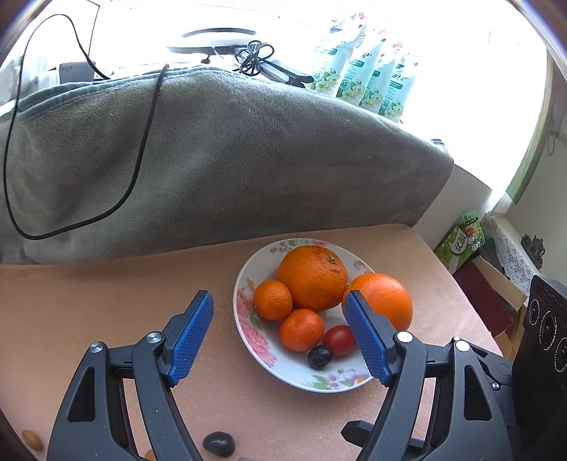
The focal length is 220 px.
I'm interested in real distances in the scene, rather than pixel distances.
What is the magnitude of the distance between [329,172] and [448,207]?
51.2 centimetres

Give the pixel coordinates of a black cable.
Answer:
[142, 142]

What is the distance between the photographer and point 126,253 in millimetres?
189

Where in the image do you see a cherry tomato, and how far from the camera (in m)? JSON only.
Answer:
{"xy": [338, 340], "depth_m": 0.182}

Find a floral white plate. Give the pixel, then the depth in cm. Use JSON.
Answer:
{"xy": [248, 316], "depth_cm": 18.5}

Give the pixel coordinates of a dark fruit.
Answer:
(220, 443)

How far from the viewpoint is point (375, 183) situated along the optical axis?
28.0cm

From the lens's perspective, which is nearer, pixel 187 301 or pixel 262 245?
pixel 187 301

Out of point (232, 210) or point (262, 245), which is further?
point (262, 245)

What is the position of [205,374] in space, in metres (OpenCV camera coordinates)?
(-0.065, 0.121, 0.155)

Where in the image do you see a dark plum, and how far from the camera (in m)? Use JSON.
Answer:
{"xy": [319, 356], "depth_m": 0.164}

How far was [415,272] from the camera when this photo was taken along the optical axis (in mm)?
319

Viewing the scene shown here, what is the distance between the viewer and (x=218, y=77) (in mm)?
137

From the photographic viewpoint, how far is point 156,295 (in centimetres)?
19.3

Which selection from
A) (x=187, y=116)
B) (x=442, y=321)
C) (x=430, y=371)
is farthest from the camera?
(x=442, y=321)

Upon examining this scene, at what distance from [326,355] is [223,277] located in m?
0.13

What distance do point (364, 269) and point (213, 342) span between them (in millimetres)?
195

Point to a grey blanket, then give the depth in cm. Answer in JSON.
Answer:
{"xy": [213, 160], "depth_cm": 16.3}

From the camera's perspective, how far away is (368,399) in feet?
0.53

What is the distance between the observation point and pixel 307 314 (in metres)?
0.18

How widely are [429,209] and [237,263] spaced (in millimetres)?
483

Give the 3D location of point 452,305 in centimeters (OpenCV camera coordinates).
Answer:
(30.4, 12.2, 27.9)

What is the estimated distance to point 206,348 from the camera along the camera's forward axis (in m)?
0.17
